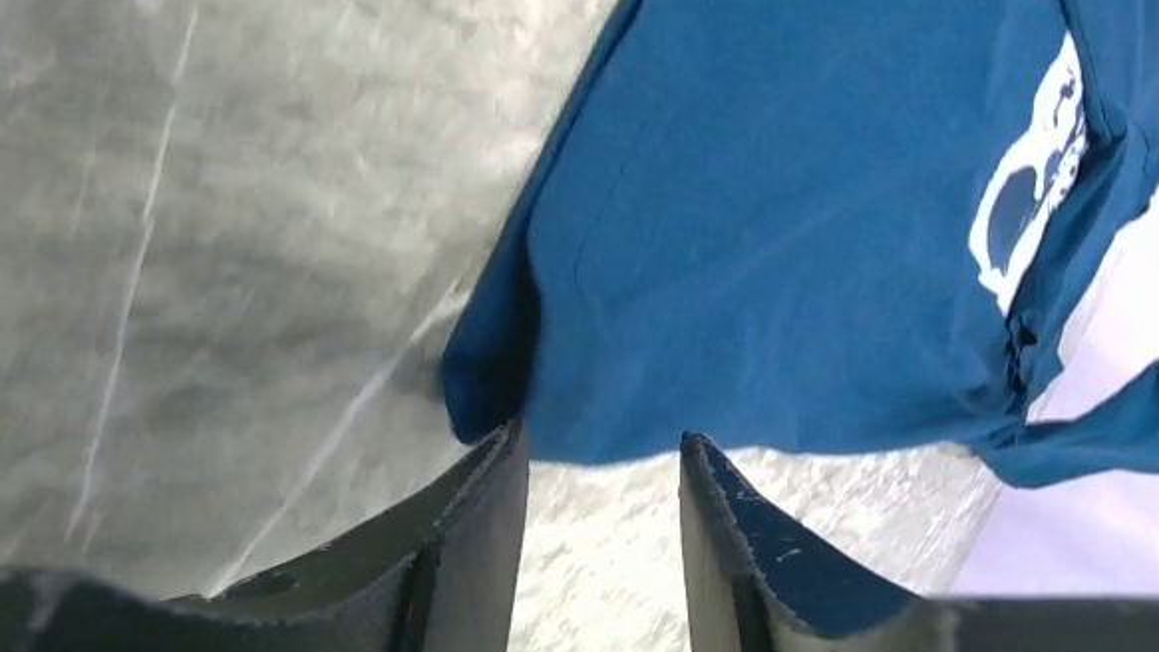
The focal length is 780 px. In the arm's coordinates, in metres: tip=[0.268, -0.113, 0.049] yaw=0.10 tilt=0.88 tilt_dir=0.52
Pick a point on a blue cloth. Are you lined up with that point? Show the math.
Blue cloth: at (867, 124)
Where the gripper would land, going straight down: (474, 368)
Offset right in the picture ≈ 0.157 m
Offset up in the picture ≈ 0.022 m
Picture right, in the arm's axes = (cos(yaw), sin(yaw)) = (cos(0.10), sin(0.10)) = (0.995, 0.100)
Picture up, in the arm's axes = (-sin(yaw), cos(yaw)) = (-0.100, 0.995)
Move = offset right · picture right + offset up · picture up = 0.157 · (0.995, 0.100) + 0.022 · (-0.100, 0.995) = (0.154, 0.038) m
Target = tip + move = (0.268, -0.113) + (0.154, 0.038) = (0.422, -0.075) m
Length of the move = √(0.154² + 0.038²) = 0.159 m
Lined up (within 0.02 m)? 0.159 ≥ 0.02, so no
